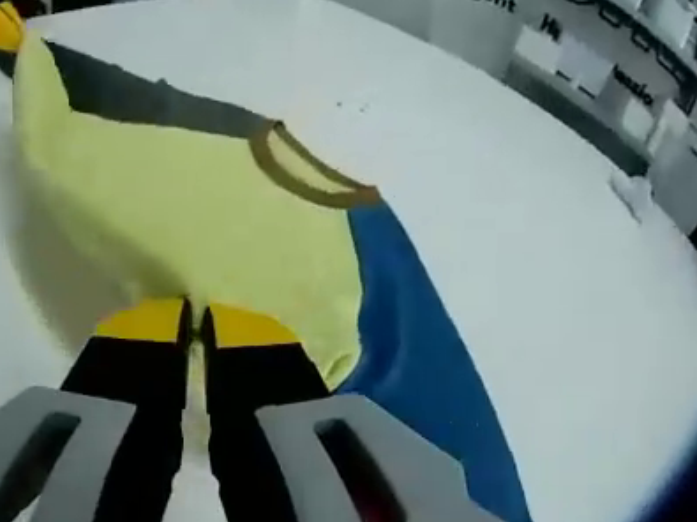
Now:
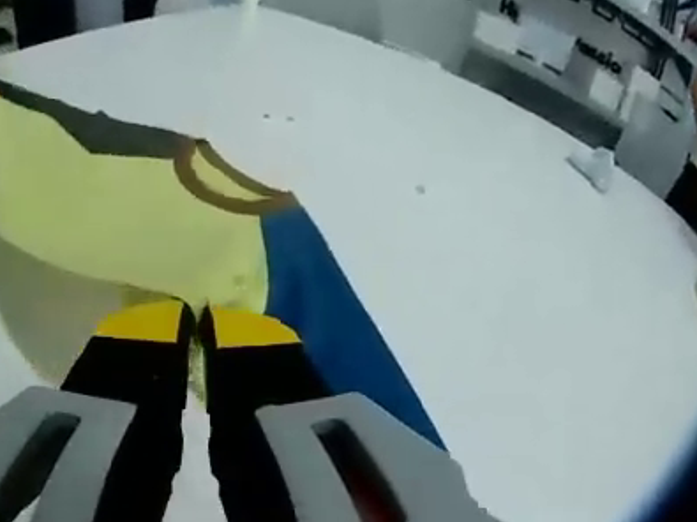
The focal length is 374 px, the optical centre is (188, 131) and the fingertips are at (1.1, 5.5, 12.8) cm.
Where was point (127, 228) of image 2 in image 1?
[204, 214]
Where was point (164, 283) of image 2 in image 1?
[243, 274]
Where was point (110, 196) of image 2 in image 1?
[181, 175]
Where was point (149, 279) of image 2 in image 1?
[226, 268]
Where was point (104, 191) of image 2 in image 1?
[174, 167]
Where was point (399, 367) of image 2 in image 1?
[485, 391]
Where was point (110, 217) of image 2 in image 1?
[183, 200]
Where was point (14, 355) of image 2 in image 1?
[43, 341]
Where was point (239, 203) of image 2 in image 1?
[320, 194]
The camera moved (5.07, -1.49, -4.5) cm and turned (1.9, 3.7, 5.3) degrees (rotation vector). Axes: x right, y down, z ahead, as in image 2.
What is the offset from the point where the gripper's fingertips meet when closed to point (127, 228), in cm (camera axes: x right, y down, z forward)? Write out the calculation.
Same point in image 1: (204, 214)
Lens distortion: small
Without the rotation = (204, 214) rotated by (-1.9, -3.7, -5.3) degrees = (188, 226)
Shift in x = 188 - 127 = 61 px
Pixels from centre = 188 - 188 = 0 px
Depth = (focal length · move right - pixels from centre · move ahead) / shift = (374 · 5.07 - 0 · (-4.5)) / 61 = (1896.18 - 0) / 61 = 1896.18 / 61 = 31.1 cm
Right of the camera ≈ -5.2 cm
Down from the camera ≈ 8.4 cm
From the fingertips = (right, down, depth) - fingertips = (-5.2, 8.4, 31.1) - (1.1, 5.5, 12.8) = (-6.3, 2.9, 18.3) cm
If I closed now, would that point be between the fingertips? no
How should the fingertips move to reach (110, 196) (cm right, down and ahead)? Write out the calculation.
Same point in image 1: (181, 175)
Lens distortion: small
Without the rotation = (181, 175) rotated by (-1.9, -3.7, -5.3) degrees = (161, 189)
Shift in x = 161 - 110 = 51 px
Pixels from centre = 161 - 188 = -27 px
Depth = (focal length · move right - pixels from centre · move ahead) / shift = (374 · 5.07 - (-27) · (-4.5)) / 51 = (1896.18 - 121.5) / 51 = 1774.68 / 51 = 34.8 cm
Right of the camera ≈ -7.5 cm
Down from the camera ≈ 6.3 cm
From the fingertips = (right, down, depth) - fingertips = (-7.5, 6.3, 34.8) - (1.1, 5.5, 12.8) = (-8.6, 0.8, 22.0) cm
If I closed now, would that point be between the fingertips? no
